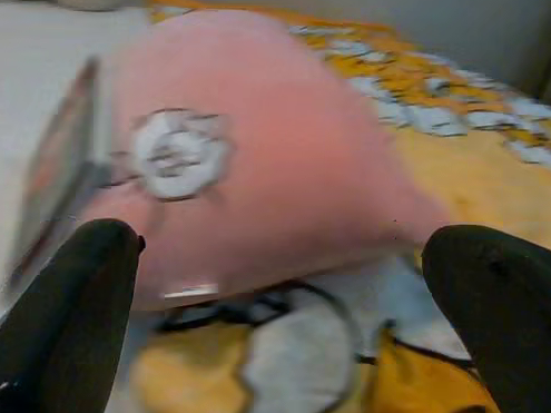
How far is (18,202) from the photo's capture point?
42.4cm

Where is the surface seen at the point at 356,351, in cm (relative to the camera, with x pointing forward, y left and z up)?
(33.9, -6.0, -10.7)

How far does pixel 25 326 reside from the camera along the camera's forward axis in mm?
60

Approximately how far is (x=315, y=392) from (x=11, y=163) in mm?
394

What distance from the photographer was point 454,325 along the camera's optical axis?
0.315 ft

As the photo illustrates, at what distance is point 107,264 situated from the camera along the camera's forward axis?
80 mm

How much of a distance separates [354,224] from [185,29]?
0.887ft

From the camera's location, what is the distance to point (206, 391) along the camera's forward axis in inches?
11.82

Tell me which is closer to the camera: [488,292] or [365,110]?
[488,292]

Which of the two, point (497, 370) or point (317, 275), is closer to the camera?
point (497, 370)

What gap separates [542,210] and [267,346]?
296 mm

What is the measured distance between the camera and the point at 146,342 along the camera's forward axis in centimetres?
32.0

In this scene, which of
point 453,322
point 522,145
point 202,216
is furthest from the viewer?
point 522,145

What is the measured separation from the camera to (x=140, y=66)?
382 mm

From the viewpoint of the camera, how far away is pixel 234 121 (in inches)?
12.20

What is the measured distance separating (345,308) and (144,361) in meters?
0.15

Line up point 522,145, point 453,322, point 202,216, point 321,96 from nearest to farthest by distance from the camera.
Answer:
point 453,322
point 202,216
point 321,96
point 522,145

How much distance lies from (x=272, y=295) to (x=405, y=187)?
12.3 centimetres

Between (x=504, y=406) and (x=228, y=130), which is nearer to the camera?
(x=504, y=406)

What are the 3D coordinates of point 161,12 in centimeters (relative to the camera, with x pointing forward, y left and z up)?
(116.2, 29.7, 50.6)

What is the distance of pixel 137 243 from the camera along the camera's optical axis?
3.94 inches

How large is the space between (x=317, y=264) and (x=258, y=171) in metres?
0.07

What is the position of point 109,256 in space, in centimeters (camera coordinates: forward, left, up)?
(8.2, 3.0, -0.9)
